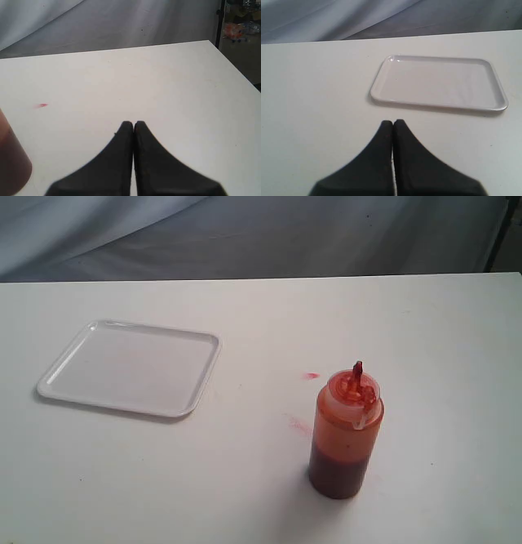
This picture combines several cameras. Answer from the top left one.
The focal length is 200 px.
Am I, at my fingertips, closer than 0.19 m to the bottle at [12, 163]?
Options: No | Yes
No

